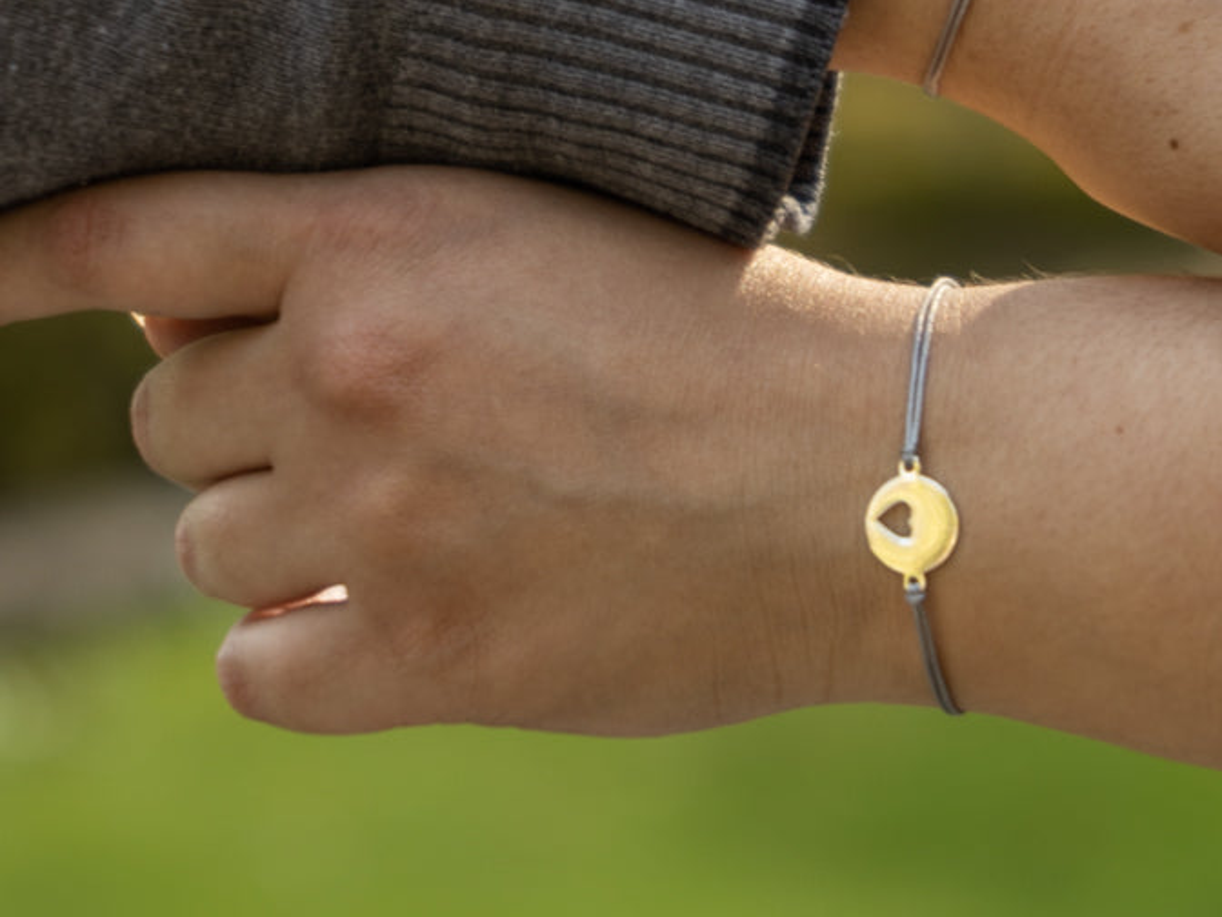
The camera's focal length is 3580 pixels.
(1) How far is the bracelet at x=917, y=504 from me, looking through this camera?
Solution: 0.476 m
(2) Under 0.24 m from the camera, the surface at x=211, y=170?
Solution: no
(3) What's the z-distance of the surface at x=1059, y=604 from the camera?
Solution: 0.475 m
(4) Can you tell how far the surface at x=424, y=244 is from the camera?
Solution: 0.482 m
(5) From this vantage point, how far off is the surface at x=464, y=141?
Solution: 0.483 m
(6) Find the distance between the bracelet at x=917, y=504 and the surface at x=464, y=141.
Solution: 0.078 m
